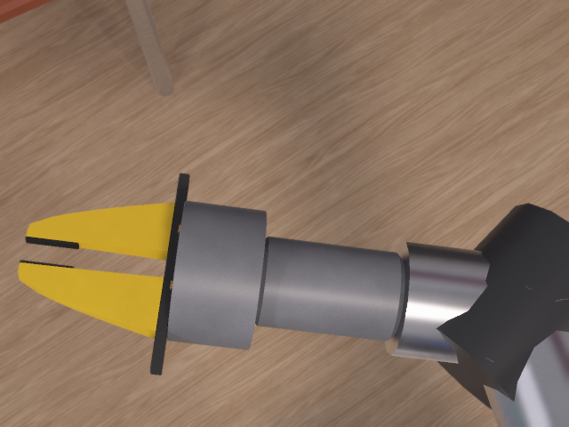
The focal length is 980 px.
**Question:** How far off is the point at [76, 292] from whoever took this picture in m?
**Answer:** ~0.52 meters

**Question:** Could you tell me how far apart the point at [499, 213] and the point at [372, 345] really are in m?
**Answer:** ~0.29 meters

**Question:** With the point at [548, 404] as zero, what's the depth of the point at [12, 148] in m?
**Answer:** ~1.06 meters

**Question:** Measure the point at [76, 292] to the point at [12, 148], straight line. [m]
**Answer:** ~1.09 meters

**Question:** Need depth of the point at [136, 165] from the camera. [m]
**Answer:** ~1.55 meters

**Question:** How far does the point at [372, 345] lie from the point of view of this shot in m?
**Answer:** ~1.48 meters

